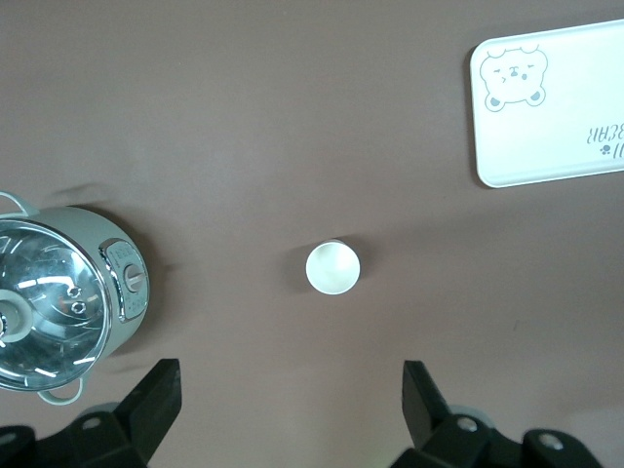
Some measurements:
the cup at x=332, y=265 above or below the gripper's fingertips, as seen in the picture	above
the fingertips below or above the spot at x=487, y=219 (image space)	below
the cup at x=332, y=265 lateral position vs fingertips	right by 0.035 m
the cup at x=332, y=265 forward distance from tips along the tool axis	0.382 m
